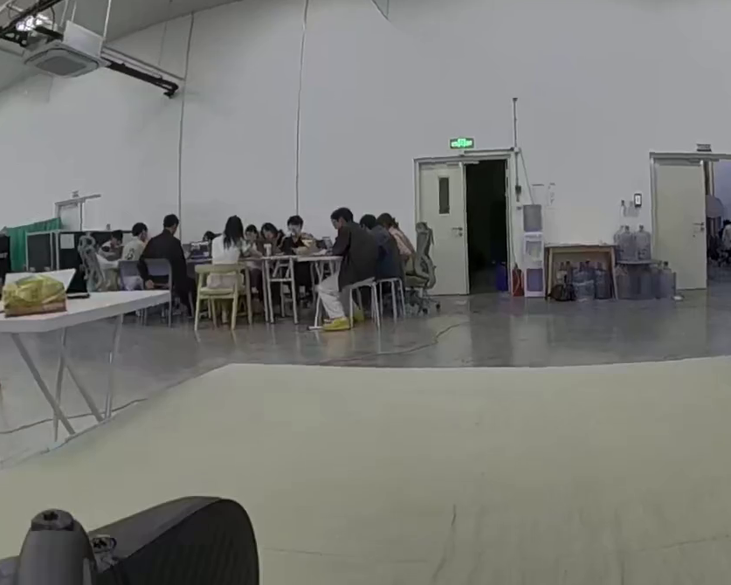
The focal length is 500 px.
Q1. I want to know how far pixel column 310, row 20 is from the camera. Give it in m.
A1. 7.74 m

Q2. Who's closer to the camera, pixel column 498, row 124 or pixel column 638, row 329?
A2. pixel column 638, row 329

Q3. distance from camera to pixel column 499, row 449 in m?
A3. 0.81 m

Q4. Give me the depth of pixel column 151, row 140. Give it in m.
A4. 8.89 m

